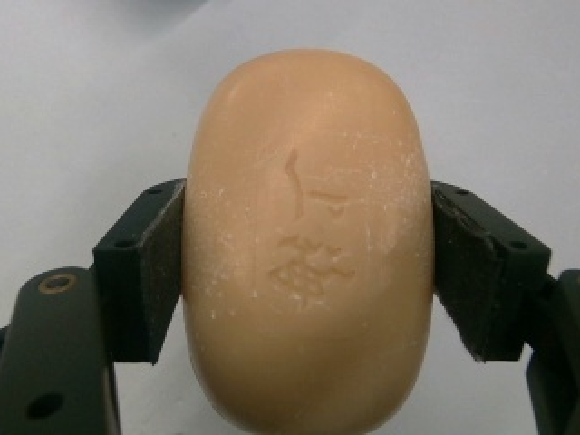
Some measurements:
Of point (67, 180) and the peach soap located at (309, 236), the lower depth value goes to the peach soap located at (309, 236).
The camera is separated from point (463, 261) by 8 cm.
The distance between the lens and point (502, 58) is 20 cm.
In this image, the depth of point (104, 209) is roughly 18 cm.
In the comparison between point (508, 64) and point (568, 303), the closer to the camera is point (568, 303).
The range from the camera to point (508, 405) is 16 cm.
